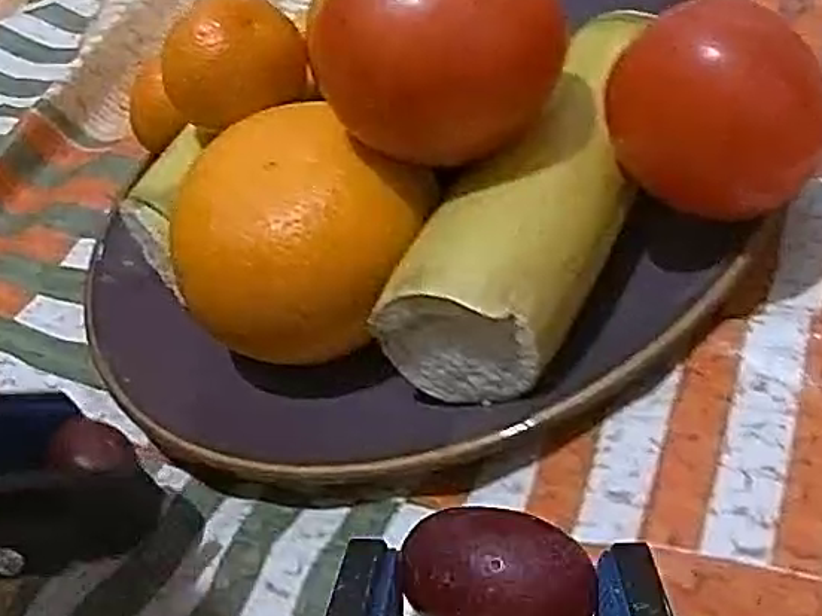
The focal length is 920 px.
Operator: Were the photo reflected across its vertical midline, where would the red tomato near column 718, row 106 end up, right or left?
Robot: left
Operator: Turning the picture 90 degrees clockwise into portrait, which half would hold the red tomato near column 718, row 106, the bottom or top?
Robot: bottom
